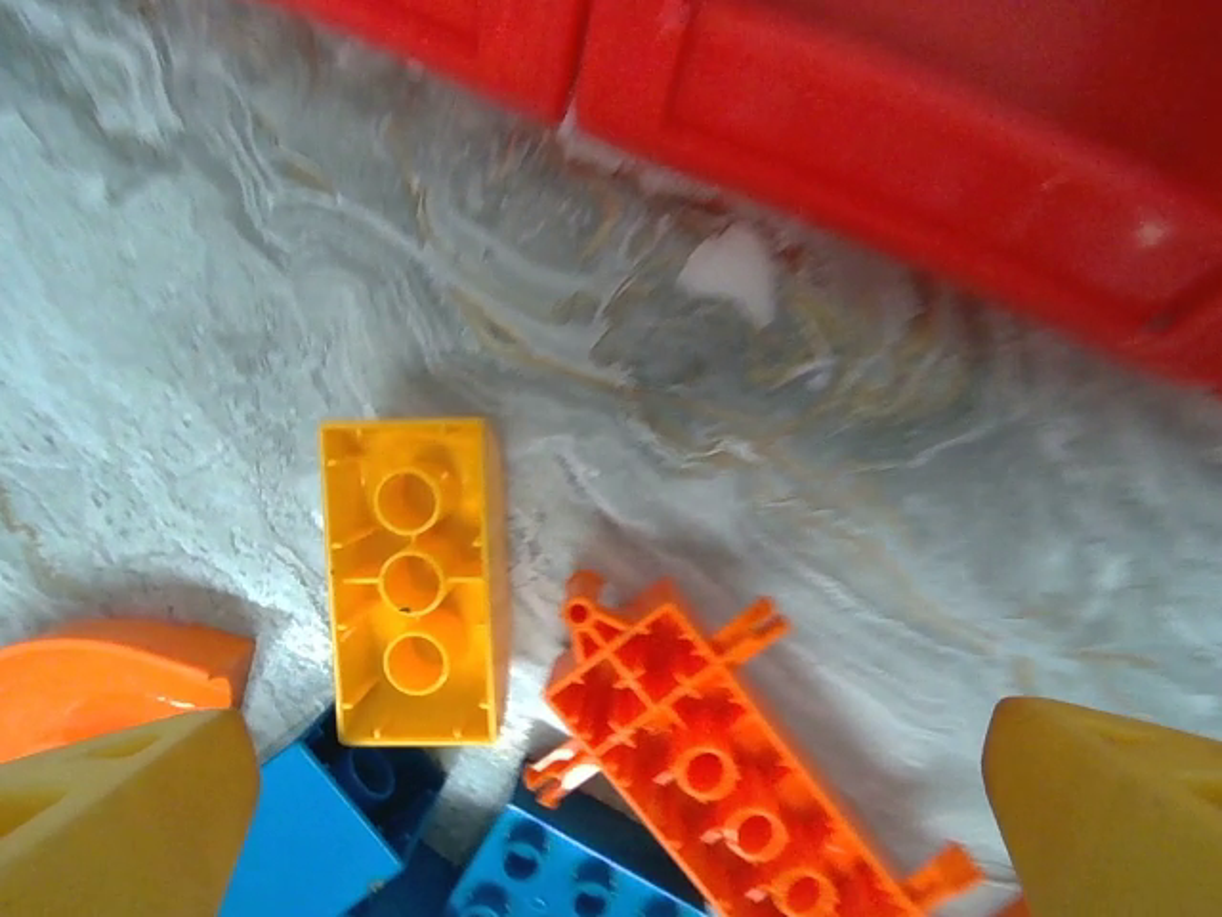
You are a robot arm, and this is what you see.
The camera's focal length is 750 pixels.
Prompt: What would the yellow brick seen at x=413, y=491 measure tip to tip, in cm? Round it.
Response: 6 cm.

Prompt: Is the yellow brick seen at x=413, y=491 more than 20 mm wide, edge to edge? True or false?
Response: True.

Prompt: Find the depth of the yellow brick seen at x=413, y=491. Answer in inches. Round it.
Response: 6 in.

